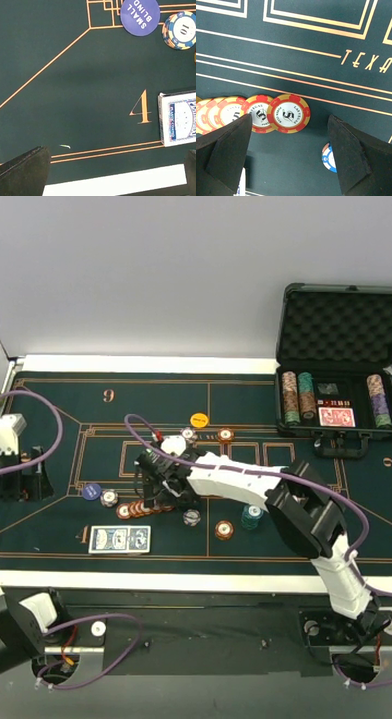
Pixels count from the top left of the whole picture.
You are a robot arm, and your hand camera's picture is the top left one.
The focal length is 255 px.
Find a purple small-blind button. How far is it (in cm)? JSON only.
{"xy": [140, 13], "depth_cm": 29.5}
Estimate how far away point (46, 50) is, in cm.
28.9
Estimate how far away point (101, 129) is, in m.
0.33
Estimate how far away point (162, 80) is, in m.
0.33
